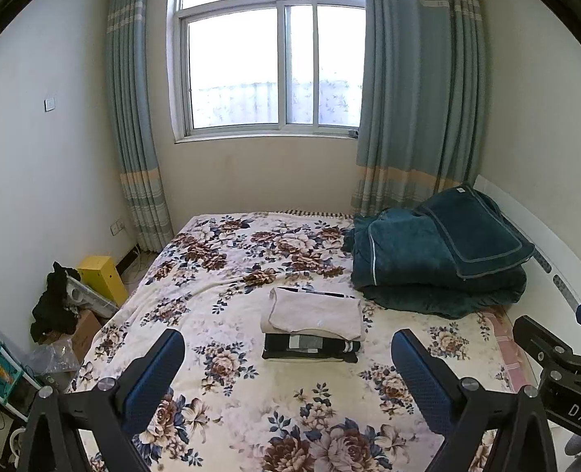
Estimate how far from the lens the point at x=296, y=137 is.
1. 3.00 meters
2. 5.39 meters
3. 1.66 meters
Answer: 3. 1.66 meters
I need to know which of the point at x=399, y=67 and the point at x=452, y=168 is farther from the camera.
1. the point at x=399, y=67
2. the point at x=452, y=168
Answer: 2. the point at x=452, y=168
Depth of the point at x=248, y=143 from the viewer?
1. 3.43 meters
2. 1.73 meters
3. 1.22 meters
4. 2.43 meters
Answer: 2. 1.73 meters
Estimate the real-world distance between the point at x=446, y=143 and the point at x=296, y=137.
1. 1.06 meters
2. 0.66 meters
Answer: 1. 1.06 meters
